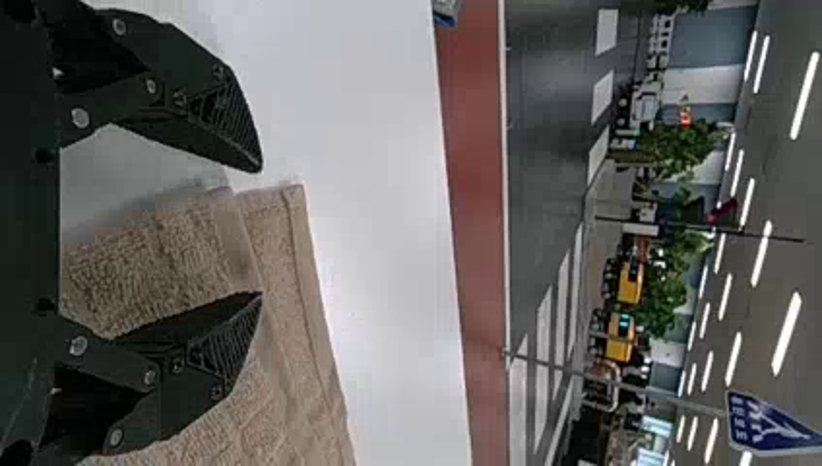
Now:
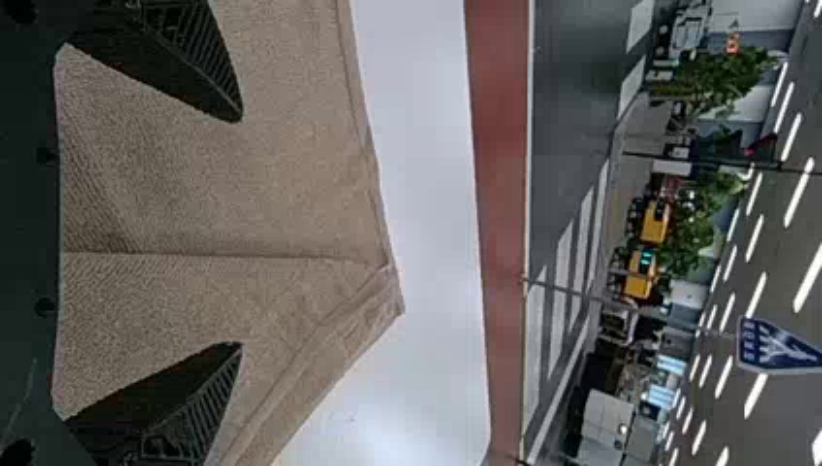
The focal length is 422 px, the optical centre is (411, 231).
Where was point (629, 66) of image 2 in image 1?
[594, 136]
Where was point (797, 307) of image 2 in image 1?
[776, 369]
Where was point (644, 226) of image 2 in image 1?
[620, 287]
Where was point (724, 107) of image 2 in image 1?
[684, 173]
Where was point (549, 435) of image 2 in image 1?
out of view
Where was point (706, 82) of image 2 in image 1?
[666, 150]
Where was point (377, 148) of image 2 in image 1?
[346, 362]
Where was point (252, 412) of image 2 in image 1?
out of view
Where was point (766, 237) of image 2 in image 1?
[737, 295]
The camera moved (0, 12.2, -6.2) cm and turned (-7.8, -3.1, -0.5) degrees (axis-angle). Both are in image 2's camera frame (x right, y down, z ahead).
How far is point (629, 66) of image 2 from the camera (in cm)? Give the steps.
Same point in image 1: (594, 136)
Lens distortion: small
With the camera's turn undone = (594, 136) rotated by (7.8, 3.1, 0.5) degrees = (631, 72)
Disparity in y = 72 - 66 = 6 px, too small to triangulate
Estimated depth ≈ 597.9 cm
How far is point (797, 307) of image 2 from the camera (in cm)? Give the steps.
Same point in image 1: (776, 369)
Lens distortion: small
With the camera's turn undone = (776, 369) rotated by (7.8, 3.1, 0.5) degrees = (803, 316)
Disparity in y = 316 - 307 = 9 px, too small to triangulate
Estimated depth ≈ 555.2 cm
